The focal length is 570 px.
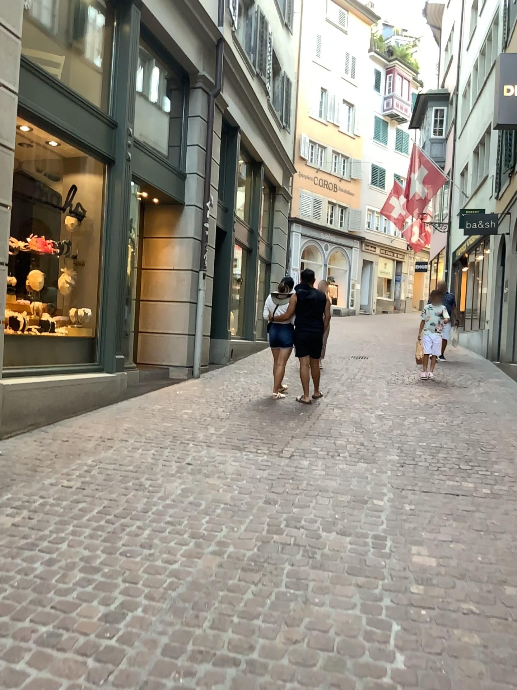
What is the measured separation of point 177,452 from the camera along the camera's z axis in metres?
4.45

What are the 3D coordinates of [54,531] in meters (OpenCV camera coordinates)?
(-1.07, 1.02, 3.02)

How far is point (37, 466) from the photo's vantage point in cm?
403

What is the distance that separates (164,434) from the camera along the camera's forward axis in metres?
4.95

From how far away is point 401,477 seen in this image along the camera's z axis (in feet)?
13.5

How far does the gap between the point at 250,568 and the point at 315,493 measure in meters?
1.10

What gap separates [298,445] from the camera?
15.9ft

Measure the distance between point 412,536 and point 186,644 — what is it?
148 cm

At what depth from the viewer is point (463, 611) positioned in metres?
2.40

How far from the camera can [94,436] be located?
4.78 meters

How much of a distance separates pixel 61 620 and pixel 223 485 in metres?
1.68

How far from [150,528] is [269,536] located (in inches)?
25.3

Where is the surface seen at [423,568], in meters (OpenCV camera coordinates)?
(0.80, 1.11, 2.76)

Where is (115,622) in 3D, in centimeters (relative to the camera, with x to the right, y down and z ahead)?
(-55, 111, 224)

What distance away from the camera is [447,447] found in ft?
16.2

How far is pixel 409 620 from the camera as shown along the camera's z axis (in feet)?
7.64
